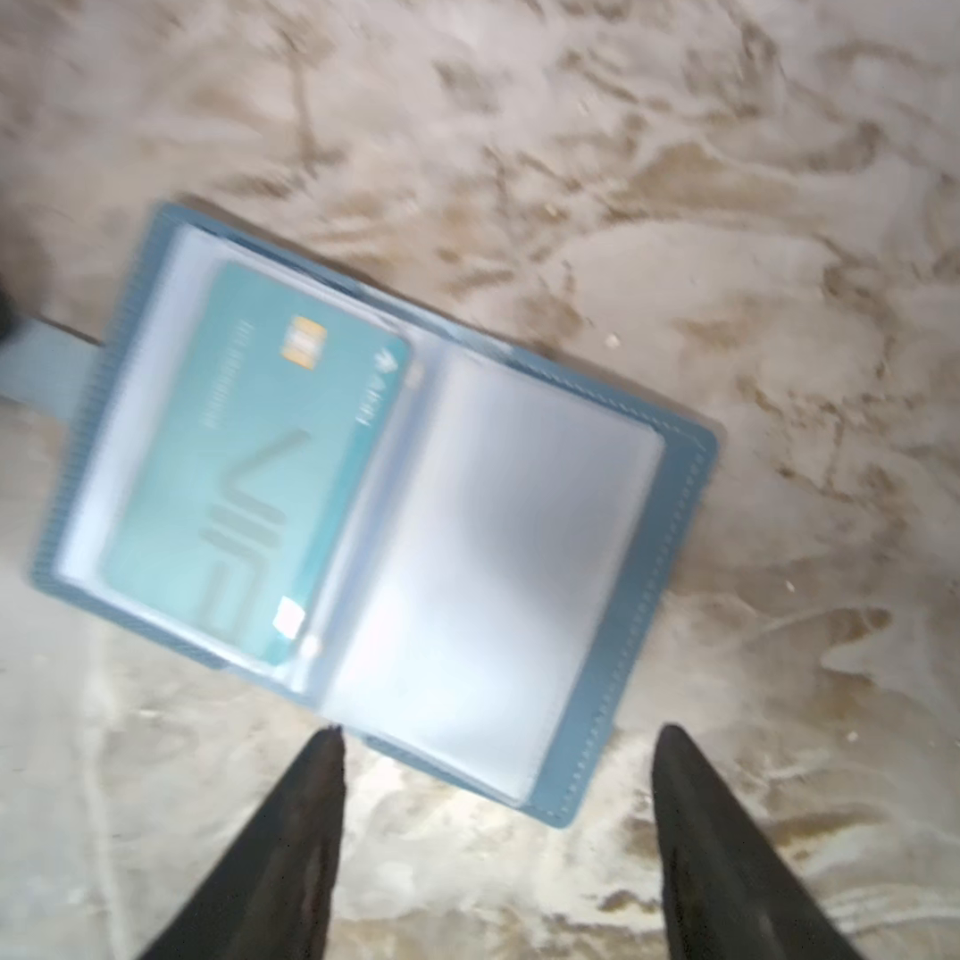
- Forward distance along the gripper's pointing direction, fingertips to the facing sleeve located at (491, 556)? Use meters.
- The approach depth from the fingertips to the facing sleeve located at (491, 556) is about 0.06 meters.
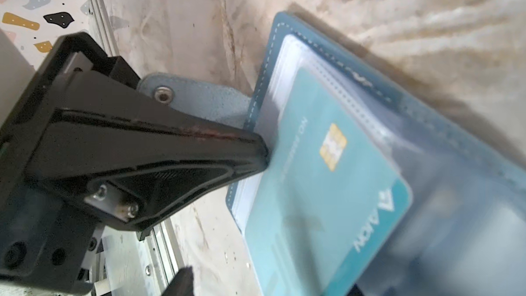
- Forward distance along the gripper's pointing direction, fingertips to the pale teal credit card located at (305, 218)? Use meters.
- The approach depth from the fingertips to the pale teal credit card located at (305, 218) is about 0.01 meters.
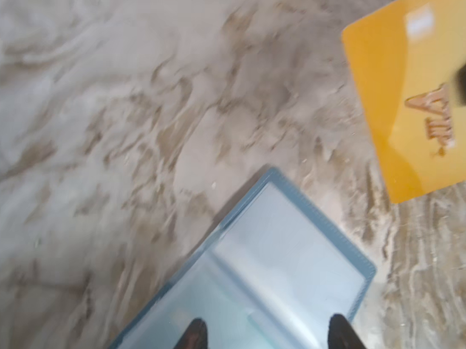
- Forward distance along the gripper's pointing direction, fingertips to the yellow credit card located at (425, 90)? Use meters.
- The approach depth from the fingertips to the yellow credit card located at (425, 90) is about 0.05 meters.
